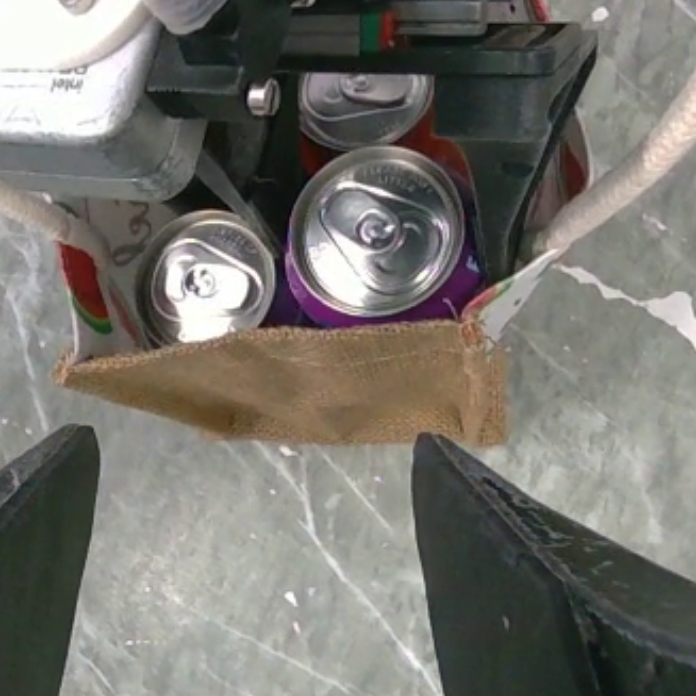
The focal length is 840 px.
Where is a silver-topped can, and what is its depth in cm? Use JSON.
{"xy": [209, 271], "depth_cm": 29.6}
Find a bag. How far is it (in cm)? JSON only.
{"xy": [365, 384], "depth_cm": 29.8}
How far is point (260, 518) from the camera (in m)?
0.394
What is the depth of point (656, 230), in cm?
36.6
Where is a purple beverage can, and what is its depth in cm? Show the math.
Pixel: (379, 245)
Endpoints: (287, 242), (464, 228)
Span in the image = √((464 - 287)² + (242 - 228)²) = 178 px
True span ≈ 5.3 cm
Depth = focal length · true span / span in the image = 840 · 5.3 / 178 = 25.0 cm
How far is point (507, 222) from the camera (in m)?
0.223
